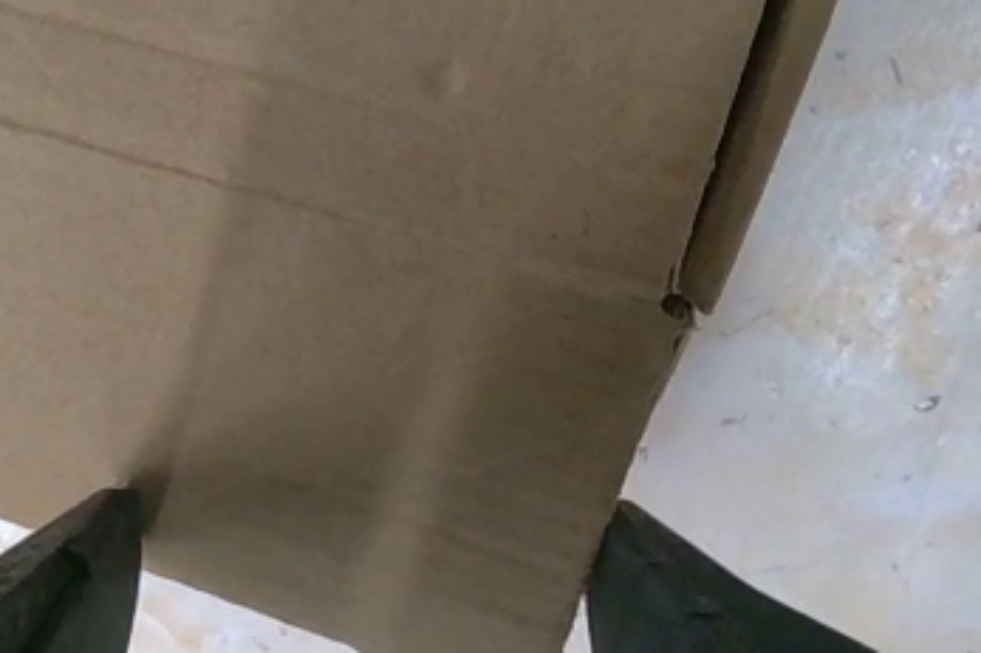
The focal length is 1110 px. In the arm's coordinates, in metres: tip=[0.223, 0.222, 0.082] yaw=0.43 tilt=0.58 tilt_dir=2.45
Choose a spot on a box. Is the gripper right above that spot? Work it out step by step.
Box: at (40, 55)
Spot straight below the gripper: (348, 524)
Offset right in the picture ~ -0.034 m
Offset up in the picture ~ 0.061 m
Picture right, in the arm's axes = (cos(yaw), sin(yaw)) = (cos(0.43), sin(0.43)) = (0.909, 0.417)
Picture up, in the arm's axes = (-sin(yaw), cos(yaw)) = (-0.417, 0.909)
Move = offset right * picture right + offset up * picture up = -0.034 * (0.909, 0.417) + 0.061 * (-0.417, 0.909) = (-0.056, 0.041) m
New position = tip + move = (0.223, 0.222) + (-0.056, 0.041) = (0.167, 0.263) m
Distance to move = sqrt((-0.056)**2 + 0.041**2) = 0.069 m
Lined up (within 0.02 m)? 0.069 >= 0.02, so no
